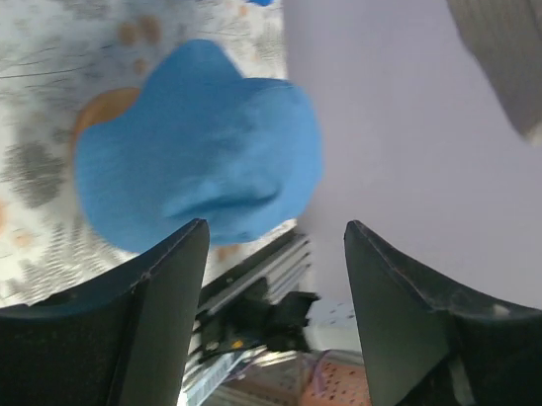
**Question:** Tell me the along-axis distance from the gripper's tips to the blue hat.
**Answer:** 125 mm

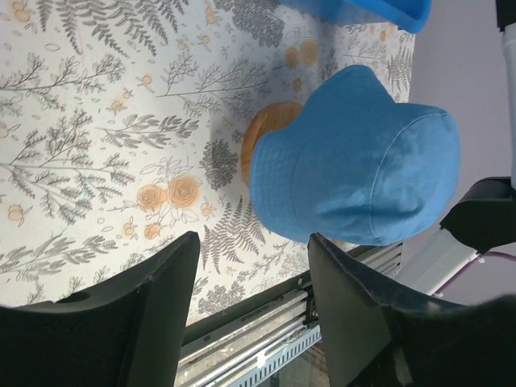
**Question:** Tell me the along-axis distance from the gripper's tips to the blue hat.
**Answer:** 117 mm

